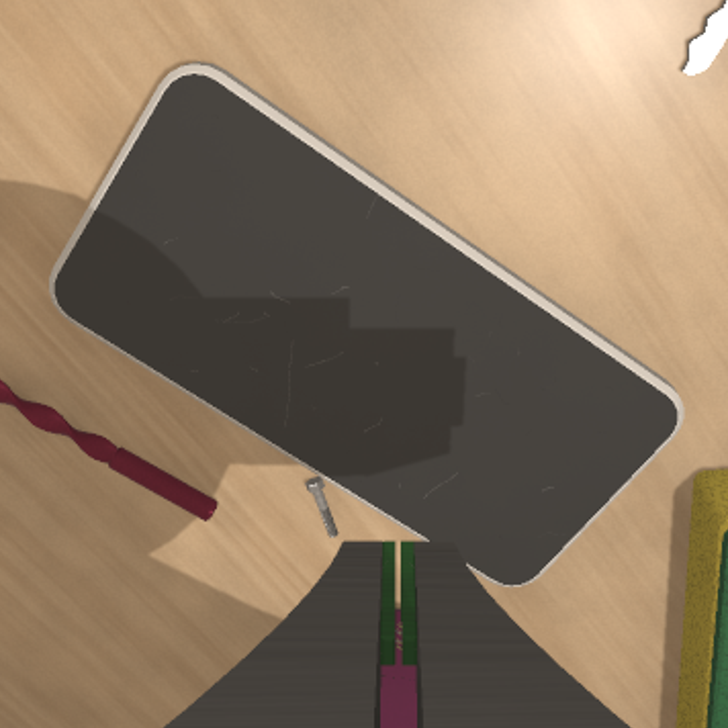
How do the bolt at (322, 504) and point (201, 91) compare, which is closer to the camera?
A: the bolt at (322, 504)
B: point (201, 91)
B
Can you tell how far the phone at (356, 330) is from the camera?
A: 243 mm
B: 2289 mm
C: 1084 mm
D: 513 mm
A
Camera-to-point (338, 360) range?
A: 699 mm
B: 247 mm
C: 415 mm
B
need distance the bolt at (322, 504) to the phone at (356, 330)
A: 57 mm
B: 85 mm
A
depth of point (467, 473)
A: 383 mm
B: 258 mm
B
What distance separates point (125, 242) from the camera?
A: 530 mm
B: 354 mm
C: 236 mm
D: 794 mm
C
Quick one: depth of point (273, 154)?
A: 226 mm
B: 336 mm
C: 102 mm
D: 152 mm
A
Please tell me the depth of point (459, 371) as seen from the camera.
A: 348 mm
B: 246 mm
B
